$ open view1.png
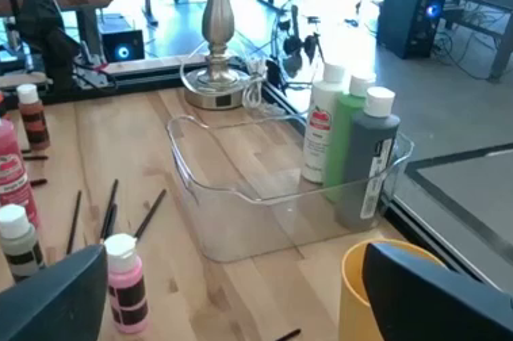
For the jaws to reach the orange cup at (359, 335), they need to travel 10.7 centimetres to the right, 16.5 centimetres down and 18.0 centimetres forward.
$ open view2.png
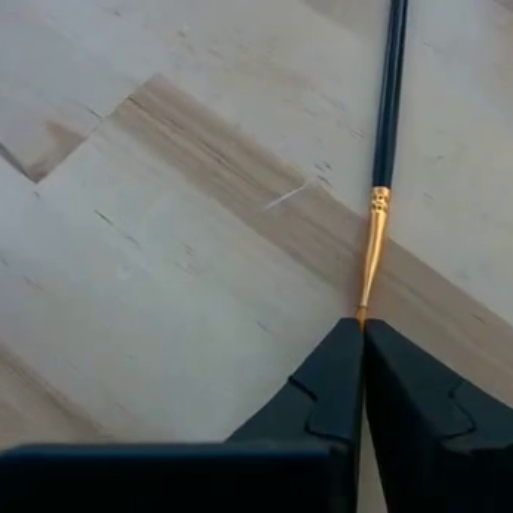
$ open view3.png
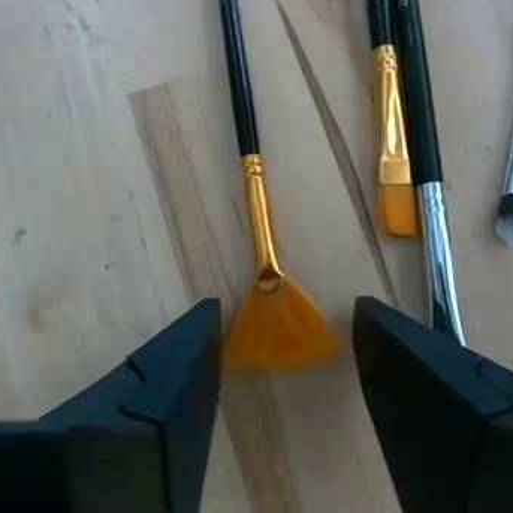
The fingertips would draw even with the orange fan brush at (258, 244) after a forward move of 0.8 centimetres.
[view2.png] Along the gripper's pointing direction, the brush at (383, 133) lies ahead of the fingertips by 3.6 centimetres.
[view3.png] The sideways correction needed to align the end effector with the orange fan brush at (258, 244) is 0.9 centimetres to the left.
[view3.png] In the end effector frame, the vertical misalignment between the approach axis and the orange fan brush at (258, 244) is 1.6 centimetres up.
